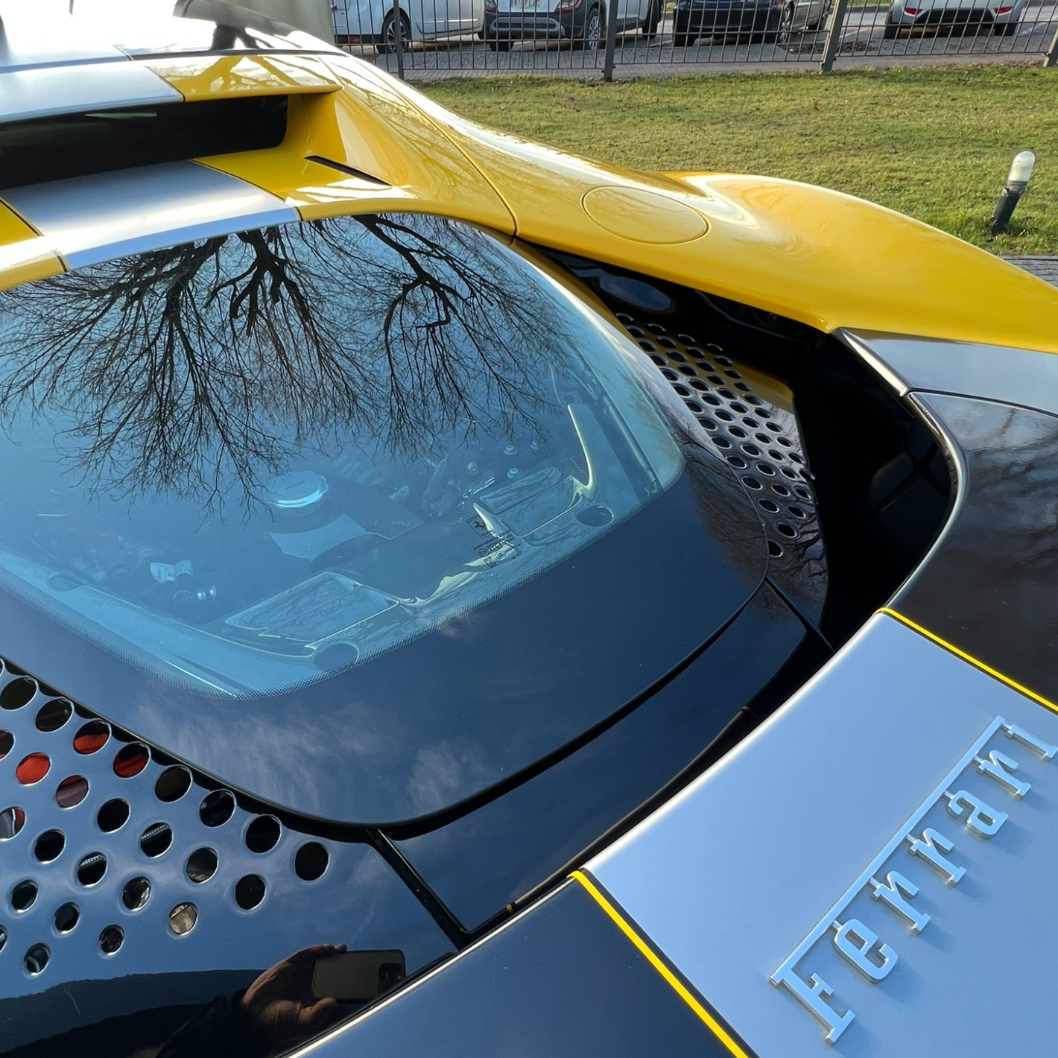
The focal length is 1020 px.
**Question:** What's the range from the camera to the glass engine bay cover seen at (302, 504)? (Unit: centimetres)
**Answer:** Roughly 87.3 cm.

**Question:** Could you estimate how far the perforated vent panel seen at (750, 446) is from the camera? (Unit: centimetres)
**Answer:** 112.1 cm.

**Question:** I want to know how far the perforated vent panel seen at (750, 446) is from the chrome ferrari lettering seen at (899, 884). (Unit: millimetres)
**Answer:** About 568 mm, straight-line.

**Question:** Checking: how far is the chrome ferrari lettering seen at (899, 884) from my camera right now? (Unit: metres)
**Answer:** 0.658 m.

